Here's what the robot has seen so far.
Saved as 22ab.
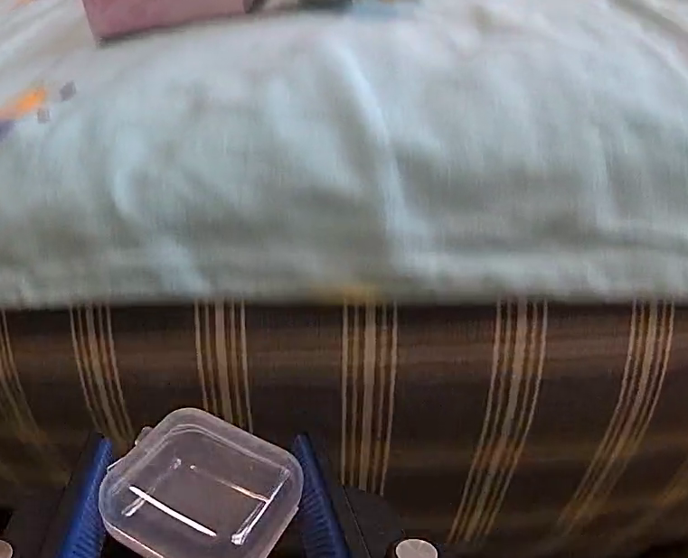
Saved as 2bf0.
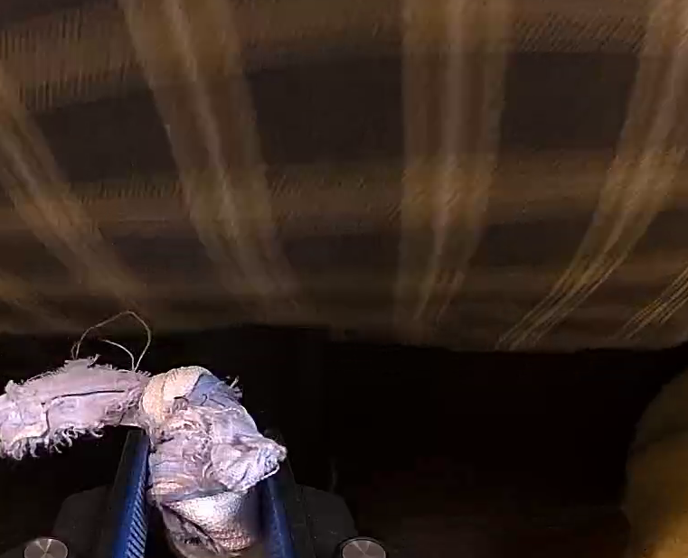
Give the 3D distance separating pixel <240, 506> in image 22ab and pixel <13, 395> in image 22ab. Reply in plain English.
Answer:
From pixel <240, 506> in image 22ab to pixel <13, 395> in image 22ab it is 0.110 metres.
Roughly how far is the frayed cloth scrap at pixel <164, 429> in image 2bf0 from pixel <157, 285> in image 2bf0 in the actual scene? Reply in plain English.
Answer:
A straight line from the frayed cloth scrap at pixel <164, 429> in image 2bf0 to pixel <157, 285> in image 2bf0 would be 0.042 metres long.
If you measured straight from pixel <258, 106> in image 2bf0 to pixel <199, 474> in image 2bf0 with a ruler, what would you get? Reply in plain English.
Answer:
The estimated distance from pixel <199, 474> in image 2bf0 to pixel <258, 106> in image 2bf0 is 0.068 metres.
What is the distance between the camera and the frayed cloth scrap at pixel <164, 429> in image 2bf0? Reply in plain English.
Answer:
From where the picture was taken, the frayed cloth scrap at pixel <164, 429> in image 2bf0 is about 0.105 metres away.
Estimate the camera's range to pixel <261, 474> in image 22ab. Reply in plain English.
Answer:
The scene depth at pixel <261, 474> in image 22ab is 0.103 metres.
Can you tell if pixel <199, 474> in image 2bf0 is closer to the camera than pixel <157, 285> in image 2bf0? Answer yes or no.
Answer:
Yes
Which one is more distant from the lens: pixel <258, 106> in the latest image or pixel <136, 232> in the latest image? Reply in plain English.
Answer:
Comparing pixel <258, 106> in the latest image with pixel <136, 232> in the latest image, the object at greater depth is pixel <136, 232> in the latest image.
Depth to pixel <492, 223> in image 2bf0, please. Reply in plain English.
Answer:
Pixel <492, 223> in image 2bf0 sits 0.109 metres from the camera.
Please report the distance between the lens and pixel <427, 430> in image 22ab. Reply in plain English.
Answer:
The range from the camera to pixel <427, 430> in image 22ab is 0.150 metres.
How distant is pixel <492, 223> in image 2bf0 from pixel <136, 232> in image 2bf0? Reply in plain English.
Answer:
Taking depth into account, pixel <136, 232> in image 2bf0 and pixel <492, 223> in image 2bf0 are 0.075 metres apart.
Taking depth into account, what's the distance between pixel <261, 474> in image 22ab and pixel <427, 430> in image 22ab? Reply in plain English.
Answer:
The vector from pixel <261, 474> in image 22ab to pixel <427, 430> in image 22ab has a length of 0.061 metres.
